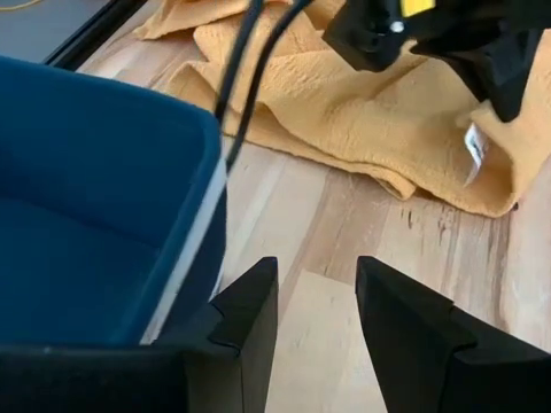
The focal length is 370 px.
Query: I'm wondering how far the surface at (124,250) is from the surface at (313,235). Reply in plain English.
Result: Approximately 13.8 cm.
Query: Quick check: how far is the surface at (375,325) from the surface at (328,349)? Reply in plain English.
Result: It comes to 14.9 cm.
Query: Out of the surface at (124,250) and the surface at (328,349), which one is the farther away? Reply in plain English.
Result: The surface at (124,250) is farther.
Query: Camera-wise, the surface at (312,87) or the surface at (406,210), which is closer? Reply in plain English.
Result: The surface at (406,210) is closest.
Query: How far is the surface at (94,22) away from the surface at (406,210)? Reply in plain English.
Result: I get 42.0 cm.
